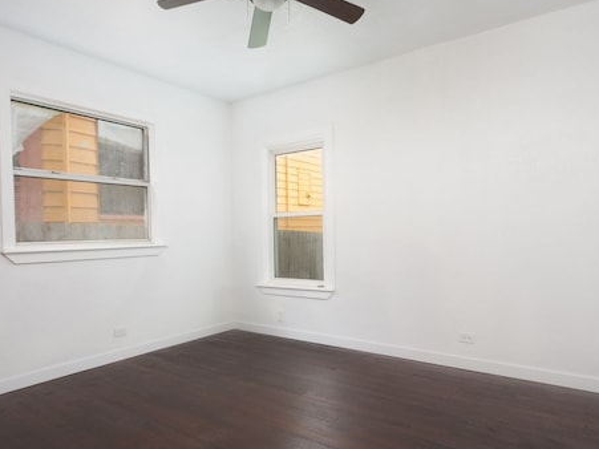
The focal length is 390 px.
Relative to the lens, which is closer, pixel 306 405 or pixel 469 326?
pixel 306 405

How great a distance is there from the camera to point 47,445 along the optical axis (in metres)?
2.09

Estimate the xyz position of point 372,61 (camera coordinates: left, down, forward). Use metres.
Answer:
(-0.67, -1.50, 3.76)

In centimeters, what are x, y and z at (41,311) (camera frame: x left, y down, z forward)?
(206, 69, 303)

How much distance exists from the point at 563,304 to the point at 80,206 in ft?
13.0

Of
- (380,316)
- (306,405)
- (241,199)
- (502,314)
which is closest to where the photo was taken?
(306,405)

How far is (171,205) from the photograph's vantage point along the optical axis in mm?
4112

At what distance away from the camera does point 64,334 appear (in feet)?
10.4

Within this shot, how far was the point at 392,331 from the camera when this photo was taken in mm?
3615

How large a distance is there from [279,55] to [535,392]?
332 centimetres

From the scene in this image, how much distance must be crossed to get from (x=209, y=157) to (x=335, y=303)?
2.20 metres

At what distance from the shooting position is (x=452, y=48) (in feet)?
11.1

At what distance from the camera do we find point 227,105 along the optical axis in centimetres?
483

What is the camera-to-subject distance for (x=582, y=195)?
2.86 meters

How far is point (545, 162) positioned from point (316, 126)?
2066 mm

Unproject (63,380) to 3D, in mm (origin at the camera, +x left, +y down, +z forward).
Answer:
(1907, 1258, 3040)

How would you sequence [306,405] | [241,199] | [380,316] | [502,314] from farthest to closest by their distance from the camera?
[241,199]
[380,316]
[502,314]
[306,405]

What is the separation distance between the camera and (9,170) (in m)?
2.89

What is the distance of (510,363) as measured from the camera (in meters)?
3.08

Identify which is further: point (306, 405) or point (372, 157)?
point (372, 157)

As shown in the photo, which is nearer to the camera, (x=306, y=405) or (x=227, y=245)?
(x=306, y=405)

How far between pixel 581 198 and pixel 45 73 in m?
4.15

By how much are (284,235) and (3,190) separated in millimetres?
2668
